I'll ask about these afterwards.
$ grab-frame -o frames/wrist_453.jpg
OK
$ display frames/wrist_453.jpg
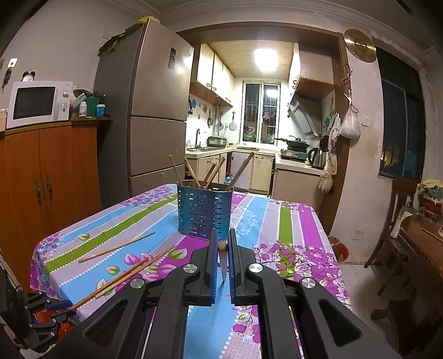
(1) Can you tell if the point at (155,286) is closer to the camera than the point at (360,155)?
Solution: yes
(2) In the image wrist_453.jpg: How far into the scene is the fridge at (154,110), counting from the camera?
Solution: It's 97.2 centimetres away.
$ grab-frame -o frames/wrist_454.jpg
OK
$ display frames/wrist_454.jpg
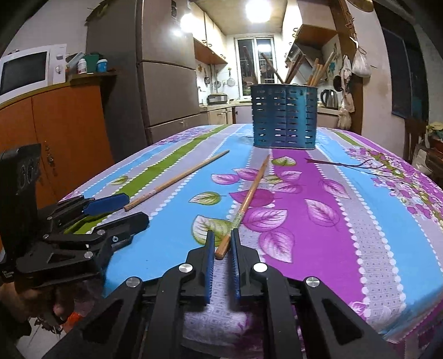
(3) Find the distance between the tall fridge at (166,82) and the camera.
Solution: That's 81.5 centimetres.
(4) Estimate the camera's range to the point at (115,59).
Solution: It's 65.7 centimetres away.
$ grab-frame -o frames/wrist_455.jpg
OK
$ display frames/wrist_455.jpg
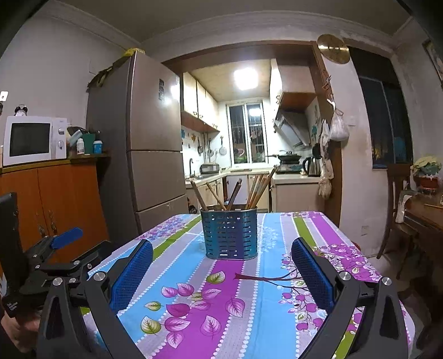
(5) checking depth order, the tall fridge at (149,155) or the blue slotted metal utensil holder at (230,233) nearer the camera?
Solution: The blue slotted metal utensil holder, I think.
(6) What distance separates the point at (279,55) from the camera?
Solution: It's roughly 137.1 centimetres from the lens.
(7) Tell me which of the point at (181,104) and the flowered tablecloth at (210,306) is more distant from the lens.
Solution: The point at (181,104) is farther.
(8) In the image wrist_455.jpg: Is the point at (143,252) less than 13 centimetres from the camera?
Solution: yes
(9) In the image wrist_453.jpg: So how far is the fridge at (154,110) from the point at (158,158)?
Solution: Looks like 31.3 centimetres.
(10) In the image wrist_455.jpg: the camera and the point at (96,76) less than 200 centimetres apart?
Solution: yes
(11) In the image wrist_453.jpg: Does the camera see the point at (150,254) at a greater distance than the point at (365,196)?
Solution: no
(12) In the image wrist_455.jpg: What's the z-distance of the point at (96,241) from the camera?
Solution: Depth: 79.4 centimetres.
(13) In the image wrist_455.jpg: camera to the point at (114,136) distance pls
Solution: 90.5 centimetres or so.
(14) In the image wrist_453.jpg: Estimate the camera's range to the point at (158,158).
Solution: Somewhere near 108.8 centimetres.
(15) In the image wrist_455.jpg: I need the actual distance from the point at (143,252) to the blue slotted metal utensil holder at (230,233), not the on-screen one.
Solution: Straight line: 35.3 centimetres.
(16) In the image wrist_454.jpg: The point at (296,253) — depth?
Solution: 11.0 centimetres.
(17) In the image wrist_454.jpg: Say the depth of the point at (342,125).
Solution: About 115.0 centimetres.
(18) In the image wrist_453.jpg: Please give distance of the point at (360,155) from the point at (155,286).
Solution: I get 152.5 centimetres.
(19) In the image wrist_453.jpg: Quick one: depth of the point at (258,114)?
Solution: Estimated at 338.2 centimetres.
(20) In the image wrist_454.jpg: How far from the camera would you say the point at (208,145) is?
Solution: 42.1 centimetres, roughly.
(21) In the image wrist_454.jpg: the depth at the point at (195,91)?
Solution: I'd estimate 113.6 centimetres.
